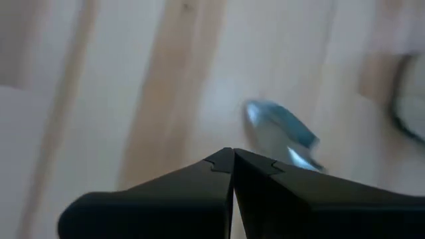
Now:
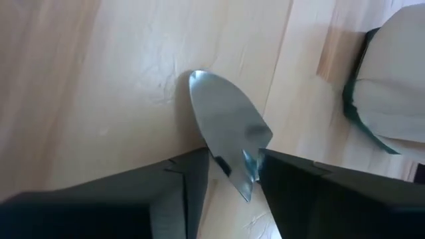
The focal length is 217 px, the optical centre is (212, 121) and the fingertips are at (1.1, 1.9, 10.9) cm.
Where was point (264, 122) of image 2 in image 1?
[310, 132]
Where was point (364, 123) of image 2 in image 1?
[416, 133]
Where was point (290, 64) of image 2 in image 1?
[330, 87]
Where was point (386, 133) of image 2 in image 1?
out of view
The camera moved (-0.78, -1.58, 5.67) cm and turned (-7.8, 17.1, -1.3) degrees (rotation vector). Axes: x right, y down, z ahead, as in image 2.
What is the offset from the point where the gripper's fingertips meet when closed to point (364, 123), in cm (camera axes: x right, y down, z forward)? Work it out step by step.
Same point in image 1: (416, 133)
Lens distortion: small
With the camera's turn undone = (416, 133) rotated by (7.8, -17.1, 1.3) degrees = (319, 107)
Disparity in x = 319 - 364 = -45 px
Pixels from centre = 319 - 212 = 107 px
Depth = (focal length × move right - pixels from centre × move ahead) / disparity = (217 × (-0.78) - 107 × 5.67) / (-45) = (-169.26 - 606.69) / (-45) = -775.95 / (-45) = 17.2 cm
Right of the camera ≈ 12.2 cm
Down from the camera ≈ 0.2 cm
From the fingertips = (right, down, depth) - fingertips = (12.2, 0.2, 17.2) - (1.1, 1.9, 10.9) = (11.1, -1.7, 6.3) cm
Would the fingertips close on that exact spot? no
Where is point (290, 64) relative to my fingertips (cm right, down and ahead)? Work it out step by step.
Same point in image 1: (330, 87)
Lens distortion: small
With the camera's turn undone = (330, 87) rotated by (7.8, -17.1, 1.3) degrees = (259, 63)
Disparity in x = 259 - 290 = -31 px
Pixels from centre = 259 - 212 = 47 px
Depth = (focal length × move right - pixels from centre × move ahead) / disparity = (217 × (-0.78) - 47 × 5.67) / (-31) = (-169.26 - 266.49) / (-31) = -435.75 / (-31) = 14.1 cm
Right of the camera = (x - centre x) × depth / focal length = (290 - 212) × 14.1 / 217 = 5.1 cm
Down from the camera = (y - centre y) × depth / focal length = (64 - 121) × 14.1 / 217 = -3.7 cm
From the fingertips = (right, down, depth) - fingertips = (5.1, -3.7, 14.1) - (1.1, 1.9, 10.9) = (4.0, -5.6, 3.2) cm
Would the fingertips close on that exact spot? no
